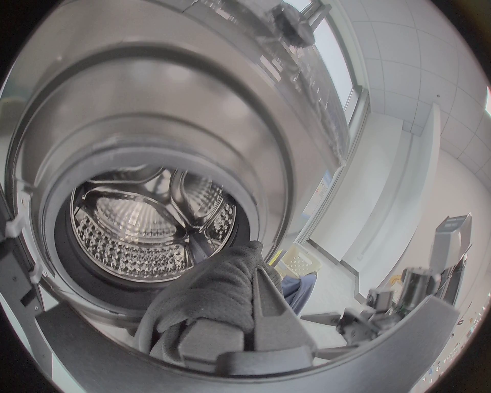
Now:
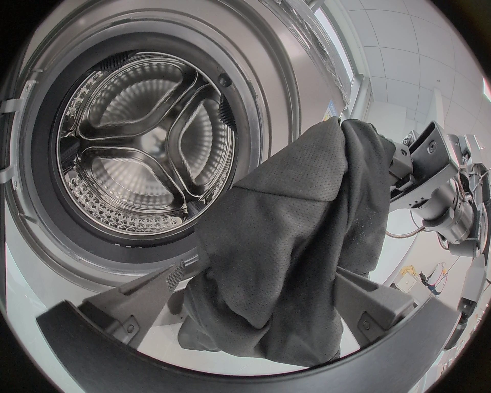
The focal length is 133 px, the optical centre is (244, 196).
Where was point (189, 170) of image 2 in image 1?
[190, 206]
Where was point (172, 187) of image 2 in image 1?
[174, 221]
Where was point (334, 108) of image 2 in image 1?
[329, 175]
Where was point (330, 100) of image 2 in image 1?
[326, 170]
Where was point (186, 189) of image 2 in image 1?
[188, 222]
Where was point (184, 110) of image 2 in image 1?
hidden
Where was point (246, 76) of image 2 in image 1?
[248, 189]
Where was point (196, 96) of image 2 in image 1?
hidden
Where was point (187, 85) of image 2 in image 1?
hidden
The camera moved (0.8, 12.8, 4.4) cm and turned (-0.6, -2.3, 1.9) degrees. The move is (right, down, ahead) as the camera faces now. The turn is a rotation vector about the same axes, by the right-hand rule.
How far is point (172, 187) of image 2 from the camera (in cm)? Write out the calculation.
Match in image 1: (174, 221)
Lens distortion: too large to triangulate
Estimated depth ≈ 41.8 cm
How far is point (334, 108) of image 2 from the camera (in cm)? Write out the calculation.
Match in image 1: (329, 175)
Lens distortion: too large to triangulate
Estimated depth ≈ 21.6 cm
